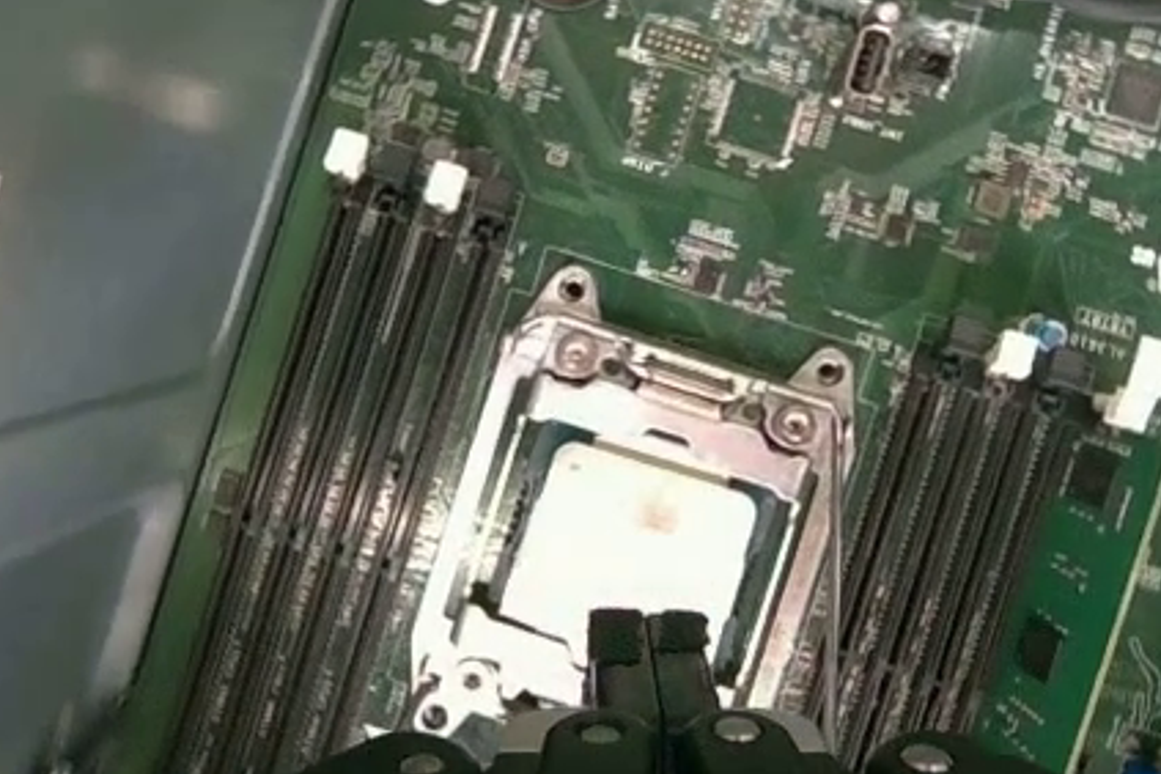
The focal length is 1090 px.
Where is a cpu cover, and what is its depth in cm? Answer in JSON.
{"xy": [660, 385], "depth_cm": 22.0}
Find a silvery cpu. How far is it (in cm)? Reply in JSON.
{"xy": [635, 544], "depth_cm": 21.8}
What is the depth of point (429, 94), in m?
0.228
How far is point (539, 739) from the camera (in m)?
0.115
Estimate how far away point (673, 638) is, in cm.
14.6
